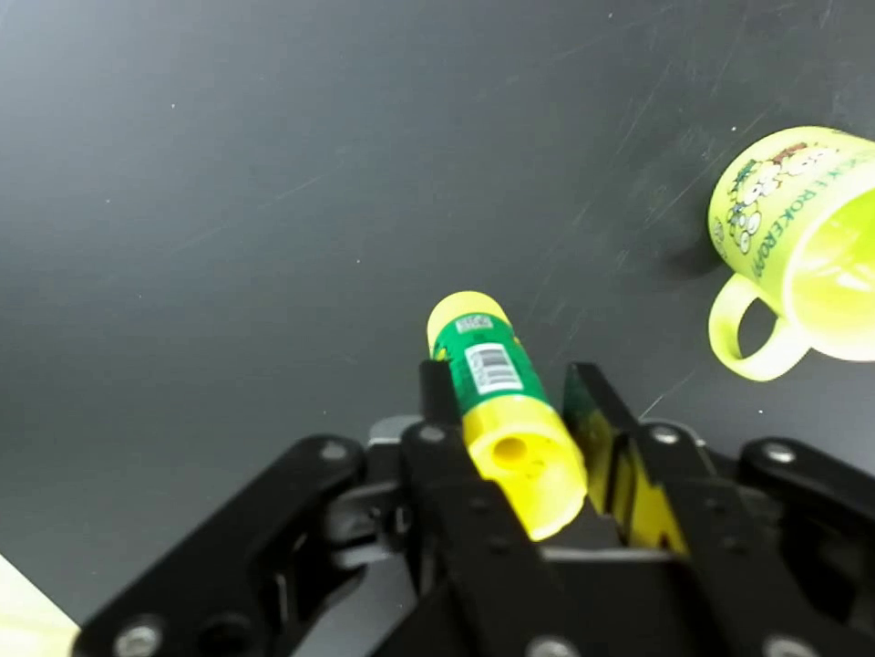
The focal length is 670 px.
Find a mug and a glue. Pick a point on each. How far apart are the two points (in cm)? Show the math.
Mug: pixel (820, 256), depth ≈ 36.4 cm
Glue: pixel (520, 445), depth ≈ 15.5 cm
Offset in the image plane ≈ 21.4 cm
Depth offset = 36.4 - 15.5 = 20.9 cm
Straight-line distance = sqrt(offset in the image plane^2 + depth offset^2) = sqrt(21.4^2 + 20.9^2) = 29.9 cm
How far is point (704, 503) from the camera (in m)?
0.099
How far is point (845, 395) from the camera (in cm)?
42.0
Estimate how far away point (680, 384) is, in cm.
42.3
